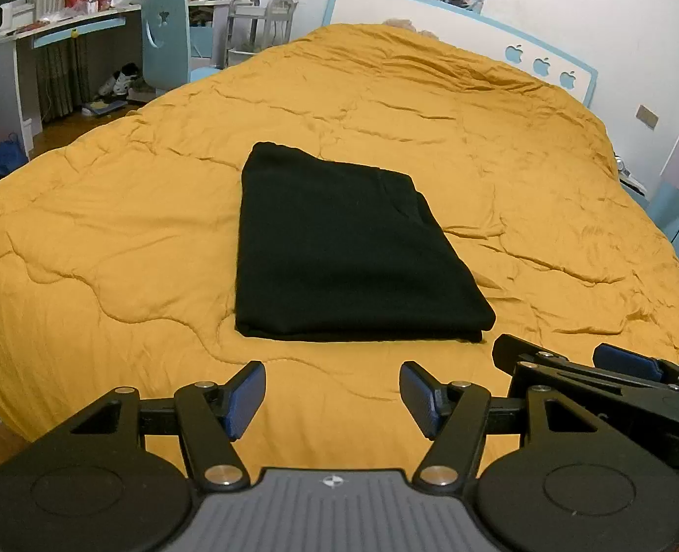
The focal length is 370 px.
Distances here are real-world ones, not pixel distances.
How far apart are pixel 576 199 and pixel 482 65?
100.5 cm

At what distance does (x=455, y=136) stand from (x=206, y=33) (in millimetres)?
1498

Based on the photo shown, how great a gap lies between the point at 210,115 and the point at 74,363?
559mm

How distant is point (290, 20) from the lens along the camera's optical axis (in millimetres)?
1609

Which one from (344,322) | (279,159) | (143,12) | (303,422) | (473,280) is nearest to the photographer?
(303,422)

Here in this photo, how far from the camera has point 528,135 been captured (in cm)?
117.7

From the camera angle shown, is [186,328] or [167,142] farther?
[167,142]

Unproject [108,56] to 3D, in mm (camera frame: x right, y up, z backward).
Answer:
(-1609, 1549, -1819)

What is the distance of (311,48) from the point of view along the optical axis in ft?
4.292

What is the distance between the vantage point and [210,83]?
2.563 ft

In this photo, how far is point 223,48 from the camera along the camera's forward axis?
159.0 centimetres

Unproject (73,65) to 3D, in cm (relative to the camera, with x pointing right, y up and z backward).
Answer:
(-174.6, 139.9, -161.4)

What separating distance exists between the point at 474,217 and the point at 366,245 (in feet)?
0.847

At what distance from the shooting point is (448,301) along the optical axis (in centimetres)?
35.7

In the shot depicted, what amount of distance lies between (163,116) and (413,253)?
54.0cm

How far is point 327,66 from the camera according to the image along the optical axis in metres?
1.212

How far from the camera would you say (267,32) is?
162.9 cm

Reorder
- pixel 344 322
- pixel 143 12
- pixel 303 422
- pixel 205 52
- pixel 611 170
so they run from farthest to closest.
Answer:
pixel 205 52, pixel 611 170, pixel 143 12, pixel 344 322, pixel 303 422

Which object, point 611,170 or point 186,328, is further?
point 611,170

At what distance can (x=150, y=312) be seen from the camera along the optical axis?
278 millimetres

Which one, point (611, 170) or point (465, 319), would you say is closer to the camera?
point (465, 319)

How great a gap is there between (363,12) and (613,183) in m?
1.525

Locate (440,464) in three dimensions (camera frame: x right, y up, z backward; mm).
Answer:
(20, -37, -63)
